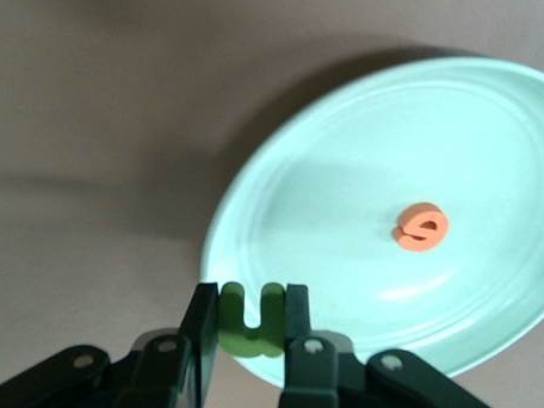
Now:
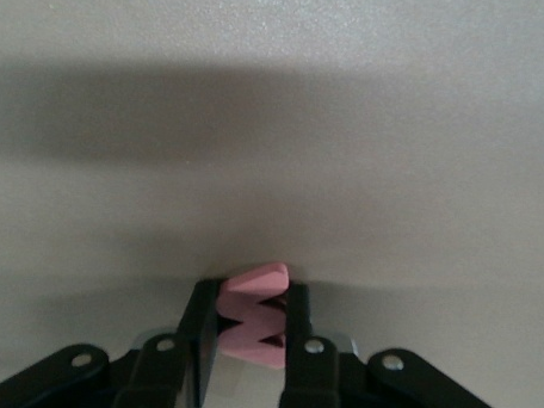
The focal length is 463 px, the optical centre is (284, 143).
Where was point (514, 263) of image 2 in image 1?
out of view
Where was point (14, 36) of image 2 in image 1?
out of view
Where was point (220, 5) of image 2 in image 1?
out of view
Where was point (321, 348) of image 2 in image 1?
on the gripper
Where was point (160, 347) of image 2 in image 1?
on the gripper
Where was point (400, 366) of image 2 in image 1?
on the gripper
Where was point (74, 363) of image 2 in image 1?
on the gripper
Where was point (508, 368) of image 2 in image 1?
out of view
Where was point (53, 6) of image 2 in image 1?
out of view
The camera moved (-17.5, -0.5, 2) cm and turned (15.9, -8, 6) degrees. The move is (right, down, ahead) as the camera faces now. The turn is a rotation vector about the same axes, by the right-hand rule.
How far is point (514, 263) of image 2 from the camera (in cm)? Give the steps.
In image 1: out of view, so can't triangulate
Depth by eye ≈ 16.5 cm
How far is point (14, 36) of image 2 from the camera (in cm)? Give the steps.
In image 1: out of view, so can't triangulate
Depth by eye ≈ 13.8 cm
